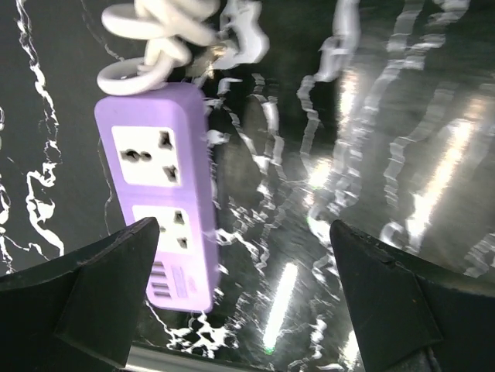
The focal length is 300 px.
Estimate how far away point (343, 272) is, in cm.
13.3
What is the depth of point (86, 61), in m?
0.18
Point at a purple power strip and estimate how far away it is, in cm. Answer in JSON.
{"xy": [151, 131], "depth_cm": 15.0}
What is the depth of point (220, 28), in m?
0.16
